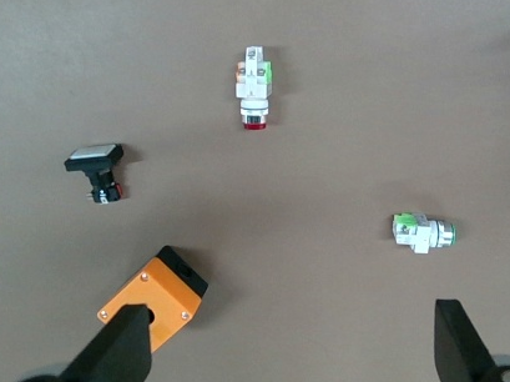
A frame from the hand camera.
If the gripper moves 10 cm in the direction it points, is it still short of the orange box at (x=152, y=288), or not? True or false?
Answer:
True
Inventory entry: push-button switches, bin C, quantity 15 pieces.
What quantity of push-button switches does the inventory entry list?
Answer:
The entry lists 15 pieces.
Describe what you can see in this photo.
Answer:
Several small mechanical or electrical parts are spread out on a plain grey-brown surface. There are two white parts with green sections, a black part with a silver top, and an orange and black block with screws. Two dark gripper fingers reach in from the bottom edge.
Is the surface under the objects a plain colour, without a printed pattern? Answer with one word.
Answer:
Yes
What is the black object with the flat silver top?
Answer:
It looks like a small mechanical or electrical part, perhaps a switch or knob, with a wide head and a narrower body.
